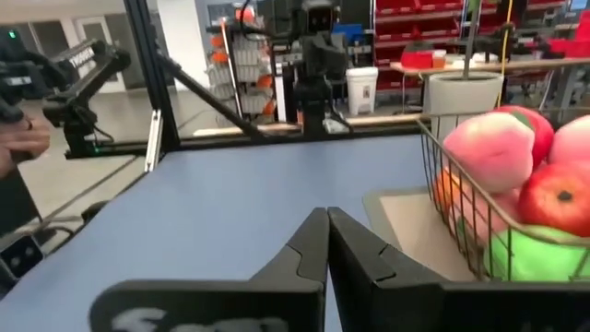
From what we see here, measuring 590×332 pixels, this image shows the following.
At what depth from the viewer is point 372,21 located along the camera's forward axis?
152.45 inches

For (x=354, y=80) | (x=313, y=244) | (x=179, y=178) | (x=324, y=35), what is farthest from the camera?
(x=354, y=80)

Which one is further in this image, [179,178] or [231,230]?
[179,178]

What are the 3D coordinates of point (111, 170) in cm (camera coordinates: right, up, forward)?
(-43.5, -0.6, 69.6)

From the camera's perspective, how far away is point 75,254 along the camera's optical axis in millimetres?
383

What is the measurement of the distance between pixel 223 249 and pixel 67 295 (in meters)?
0.168

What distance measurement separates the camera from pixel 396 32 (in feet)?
12.861

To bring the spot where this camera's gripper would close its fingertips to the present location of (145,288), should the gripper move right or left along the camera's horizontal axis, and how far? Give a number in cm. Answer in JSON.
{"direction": "left", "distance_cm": 2.8}

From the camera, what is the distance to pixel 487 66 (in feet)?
7.245

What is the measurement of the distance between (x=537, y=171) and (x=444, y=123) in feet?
1.122

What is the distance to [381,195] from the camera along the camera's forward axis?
45.6 cm

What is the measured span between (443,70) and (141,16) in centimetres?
219.3

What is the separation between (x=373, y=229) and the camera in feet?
1.245

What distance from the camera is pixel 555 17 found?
317.8 centimetres

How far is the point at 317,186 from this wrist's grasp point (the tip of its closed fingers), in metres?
0.396

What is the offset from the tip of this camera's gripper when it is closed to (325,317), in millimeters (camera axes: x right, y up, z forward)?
(16, -116, 157)

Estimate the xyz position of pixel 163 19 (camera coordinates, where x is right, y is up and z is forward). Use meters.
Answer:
(-2.191, 2.442, 4.886)

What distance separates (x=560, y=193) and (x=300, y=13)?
441 mm

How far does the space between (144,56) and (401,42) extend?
394.0 cm

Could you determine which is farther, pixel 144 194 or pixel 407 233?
pixel 144 194

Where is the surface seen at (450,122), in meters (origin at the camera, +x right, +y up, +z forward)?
(0.298, 0.088, 0.572)

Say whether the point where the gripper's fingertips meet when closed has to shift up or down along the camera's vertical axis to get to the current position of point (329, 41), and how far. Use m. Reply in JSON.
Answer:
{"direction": "up", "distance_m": 0.227}

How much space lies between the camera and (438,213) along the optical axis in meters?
0.399

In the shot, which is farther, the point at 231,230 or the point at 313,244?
the point at 231,230

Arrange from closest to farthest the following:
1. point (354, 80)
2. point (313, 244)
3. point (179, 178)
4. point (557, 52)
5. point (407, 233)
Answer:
point (313, 244)
point (407, 233)
point (179, 178)
point (557, 52)
point (354, 80)

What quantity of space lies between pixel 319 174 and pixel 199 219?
22.4cm

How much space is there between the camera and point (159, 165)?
0.662 metres
